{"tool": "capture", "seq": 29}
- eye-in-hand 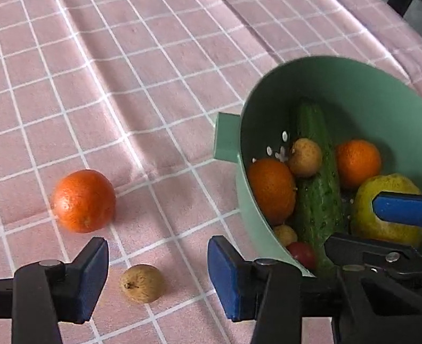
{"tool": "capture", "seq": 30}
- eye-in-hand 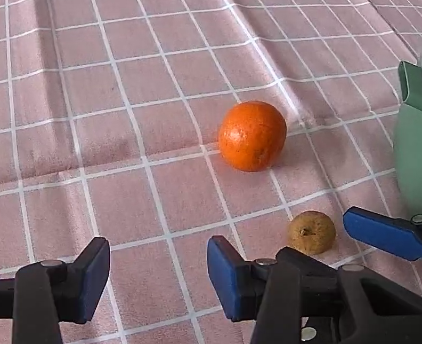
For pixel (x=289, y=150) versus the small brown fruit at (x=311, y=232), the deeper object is pixel (x=289, y=150).
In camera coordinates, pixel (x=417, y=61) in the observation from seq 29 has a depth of 18.2 inches.
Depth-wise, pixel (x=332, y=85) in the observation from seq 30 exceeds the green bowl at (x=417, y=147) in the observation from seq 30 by 3.6 inches.
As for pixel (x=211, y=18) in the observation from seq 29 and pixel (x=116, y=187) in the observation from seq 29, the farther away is pixel (x=211, y=18) in the observation from seq 29.
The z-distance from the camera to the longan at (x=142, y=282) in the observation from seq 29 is 9.4 inches.
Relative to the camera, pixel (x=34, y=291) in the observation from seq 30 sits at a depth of 3.2 inches.
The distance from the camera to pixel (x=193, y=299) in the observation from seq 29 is 10.3 inches.
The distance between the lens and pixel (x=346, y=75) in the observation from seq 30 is 12.7 inches.
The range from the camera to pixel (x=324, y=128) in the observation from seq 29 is 11.8 inches.
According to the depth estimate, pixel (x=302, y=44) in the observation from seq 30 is 13.0 inches from the camera.
